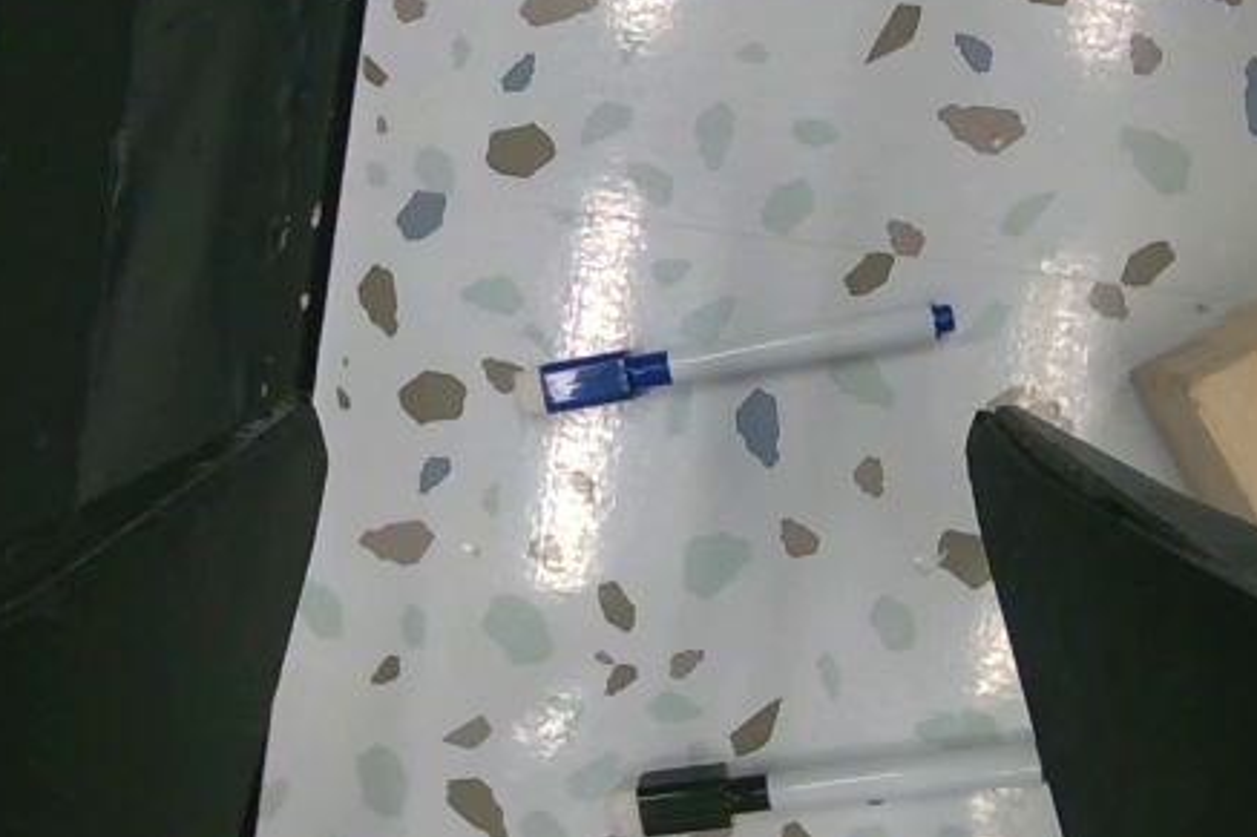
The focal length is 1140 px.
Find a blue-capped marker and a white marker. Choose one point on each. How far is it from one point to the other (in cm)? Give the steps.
Blue-capped marker: at (599, 381), depth ≈ 29.0 cm
White marker: at (688, 798), depth ≈ 28.2 cm
Gap across the image ≈ 10.6 cm
Depth gap = 29.0 − 28.2 = 0.8 cm
Straight-line distance = √(gap across the image² + depth gap²) = √(10.6² + 0.8²) = 10.6 cm
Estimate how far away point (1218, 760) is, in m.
0.084
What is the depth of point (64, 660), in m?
0.086
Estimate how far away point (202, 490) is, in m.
0.112
